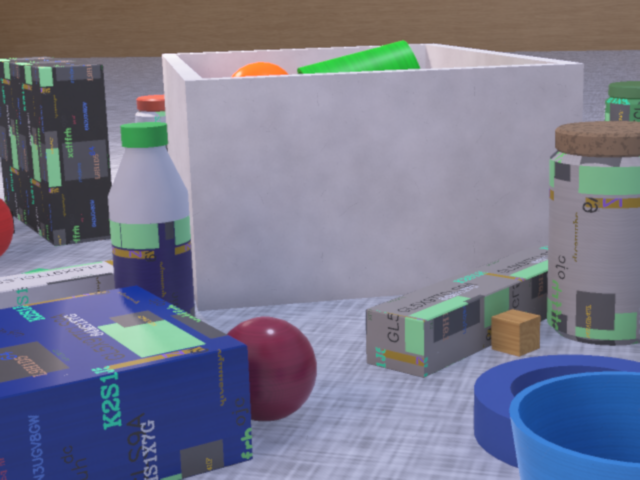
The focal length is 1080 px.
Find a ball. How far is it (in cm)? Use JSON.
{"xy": [276, 366], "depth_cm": 55.9}
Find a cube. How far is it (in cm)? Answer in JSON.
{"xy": [515, 333], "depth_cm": 67.7}
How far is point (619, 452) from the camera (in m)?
0.409
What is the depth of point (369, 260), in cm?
81.5
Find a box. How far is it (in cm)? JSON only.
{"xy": [56, 147], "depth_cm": 100.9}
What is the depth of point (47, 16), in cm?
455.5
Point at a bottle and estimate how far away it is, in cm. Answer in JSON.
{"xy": [151, 218], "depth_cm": 68.0}
